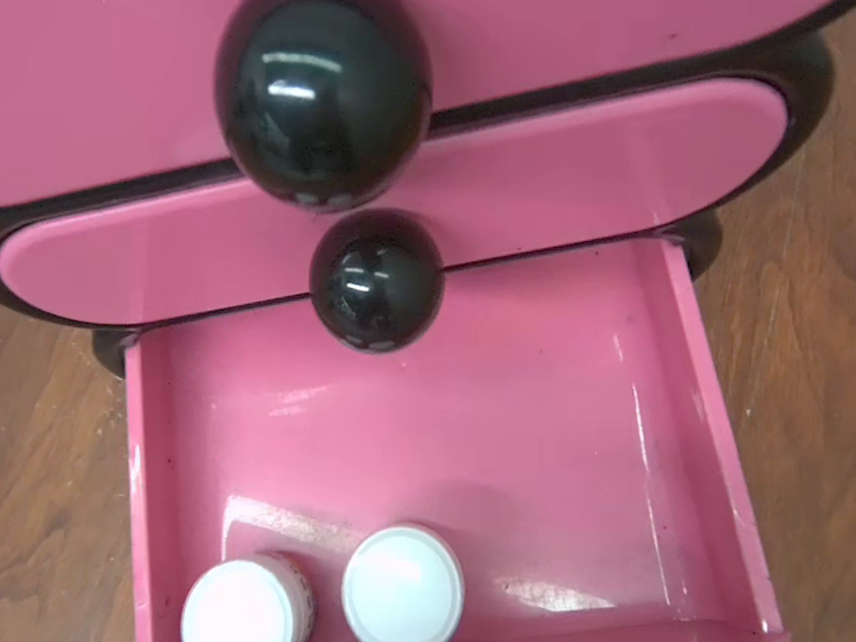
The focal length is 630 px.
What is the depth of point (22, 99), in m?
0.10
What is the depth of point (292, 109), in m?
0.08
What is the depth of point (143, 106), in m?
0.10
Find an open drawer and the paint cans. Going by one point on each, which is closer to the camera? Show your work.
Open drawer: pixel (463, 432), depth ≈ 20.6 cm
Paint cans: pixel (237, 623), depth ≈ 17.2 cm
Compare the depths: 17.2 < 20.6
Closer: paint cans
